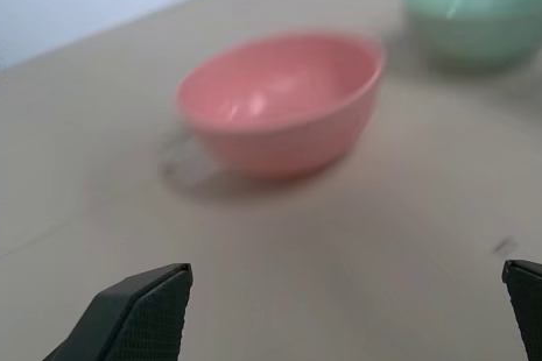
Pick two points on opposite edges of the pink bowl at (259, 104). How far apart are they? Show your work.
Real size ≈ 12.2 cm
Opposite edges: (178, 104), (373, 104)
Apparent size = 373 - 178 = 195 px
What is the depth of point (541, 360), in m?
0.087
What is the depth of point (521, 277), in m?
0.095
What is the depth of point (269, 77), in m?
0.348
